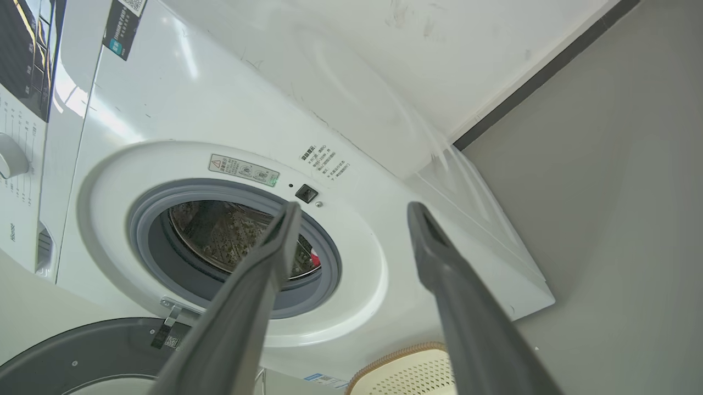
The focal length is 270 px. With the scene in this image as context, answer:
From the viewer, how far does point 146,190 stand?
1.171ft

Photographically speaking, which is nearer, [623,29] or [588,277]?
[588,277]

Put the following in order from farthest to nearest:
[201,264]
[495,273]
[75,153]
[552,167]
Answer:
[552,167] > [201,264] > [495,273] > [75,153]

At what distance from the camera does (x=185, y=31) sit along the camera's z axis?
8.90 inches

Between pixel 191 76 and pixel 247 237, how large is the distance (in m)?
0.596

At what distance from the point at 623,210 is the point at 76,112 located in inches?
31.96

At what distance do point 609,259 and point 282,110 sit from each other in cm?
57.5

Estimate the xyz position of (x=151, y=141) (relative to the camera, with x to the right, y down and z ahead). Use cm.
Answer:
(-21.6, -5.7, 29.2)

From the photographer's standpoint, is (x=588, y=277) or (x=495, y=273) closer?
(x=495, y=273)

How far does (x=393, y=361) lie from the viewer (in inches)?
20.28

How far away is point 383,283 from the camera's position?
1.441 feet

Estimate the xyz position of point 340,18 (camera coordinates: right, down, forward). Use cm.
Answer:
(-2.3, -46.6, 72.0)

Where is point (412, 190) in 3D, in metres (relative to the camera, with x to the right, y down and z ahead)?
(0.074, -0.004, 0.318)

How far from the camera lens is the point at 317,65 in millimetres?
383

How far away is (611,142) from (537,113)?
0.245 meters

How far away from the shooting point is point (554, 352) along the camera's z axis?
1.442 ft

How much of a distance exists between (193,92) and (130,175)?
17.2 centimetres

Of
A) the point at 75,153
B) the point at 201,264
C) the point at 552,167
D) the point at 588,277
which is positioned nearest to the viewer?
the point at 75,153

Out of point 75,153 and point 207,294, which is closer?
point 75,153

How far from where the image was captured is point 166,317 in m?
0.538

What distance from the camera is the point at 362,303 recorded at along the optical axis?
499 mm

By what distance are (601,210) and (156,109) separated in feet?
2.350

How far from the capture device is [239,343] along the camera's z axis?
0.206 feet
